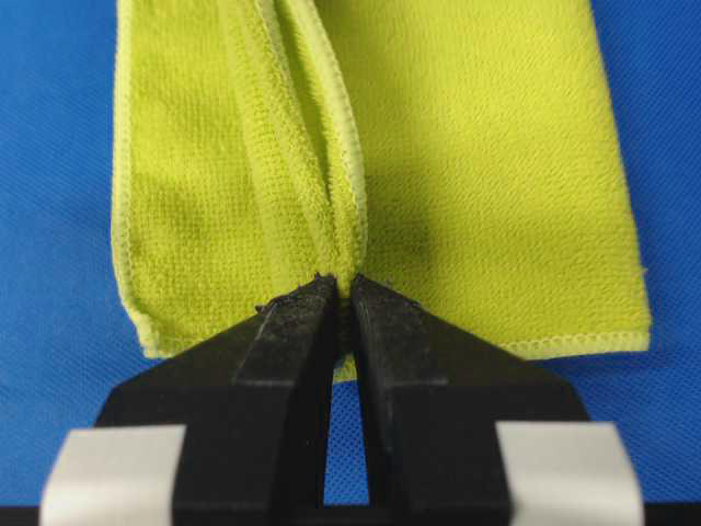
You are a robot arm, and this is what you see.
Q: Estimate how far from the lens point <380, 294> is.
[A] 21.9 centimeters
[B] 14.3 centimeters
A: B
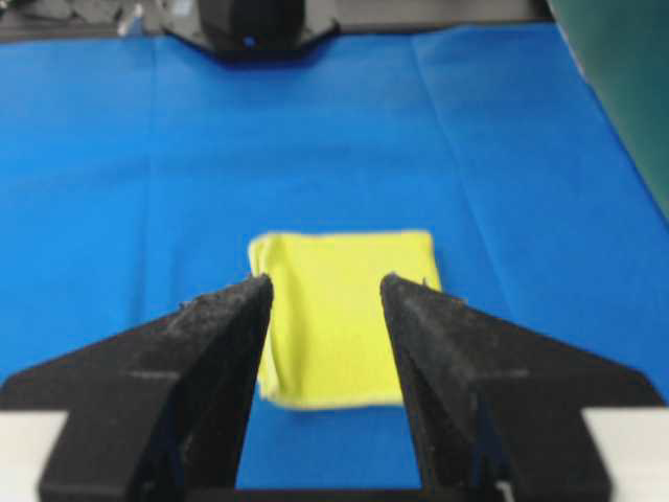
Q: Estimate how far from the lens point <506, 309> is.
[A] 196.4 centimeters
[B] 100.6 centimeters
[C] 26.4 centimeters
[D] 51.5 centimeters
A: D
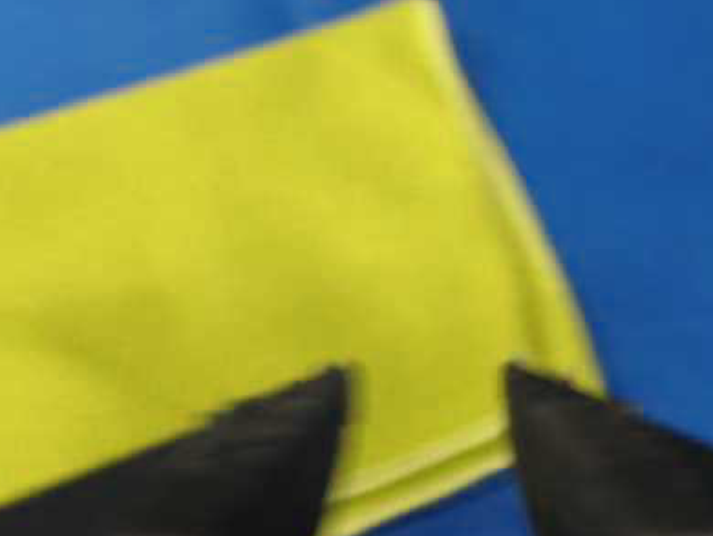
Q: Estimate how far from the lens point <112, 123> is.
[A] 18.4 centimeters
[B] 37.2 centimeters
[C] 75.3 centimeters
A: B
